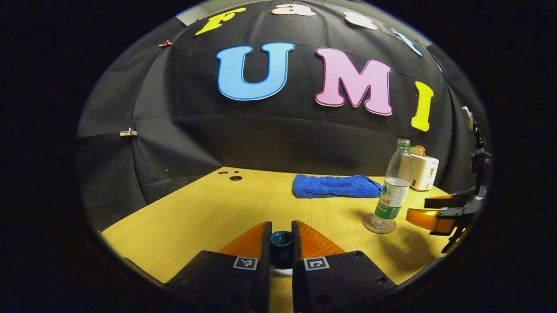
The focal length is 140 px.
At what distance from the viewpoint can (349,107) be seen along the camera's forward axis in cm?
48.1

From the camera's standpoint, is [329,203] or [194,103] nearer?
[329,203]

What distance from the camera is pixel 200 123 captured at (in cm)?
58.2

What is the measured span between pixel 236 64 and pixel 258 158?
50.9 cm

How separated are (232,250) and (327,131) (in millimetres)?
553

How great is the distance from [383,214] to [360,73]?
57.2 centimetres

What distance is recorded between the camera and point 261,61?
444mm

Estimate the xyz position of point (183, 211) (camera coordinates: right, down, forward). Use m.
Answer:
(-0.265, 0.158, 0.286)

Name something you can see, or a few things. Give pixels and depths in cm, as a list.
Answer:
- dark blue teacup lid (280, 239): 11.0 cm

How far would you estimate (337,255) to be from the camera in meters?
0.07

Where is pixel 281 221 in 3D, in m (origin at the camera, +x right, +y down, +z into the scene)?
(0.000, 0.167, 0.308)

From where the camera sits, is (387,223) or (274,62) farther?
(274,62)

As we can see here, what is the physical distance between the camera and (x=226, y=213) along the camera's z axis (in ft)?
1.06

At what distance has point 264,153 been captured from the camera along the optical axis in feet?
2.07

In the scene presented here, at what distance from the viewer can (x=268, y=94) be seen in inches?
19.74

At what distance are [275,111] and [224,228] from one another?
48.9 cm

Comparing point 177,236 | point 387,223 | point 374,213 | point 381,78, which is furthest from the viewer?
point 381,78

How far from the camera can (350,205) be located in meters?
0.37
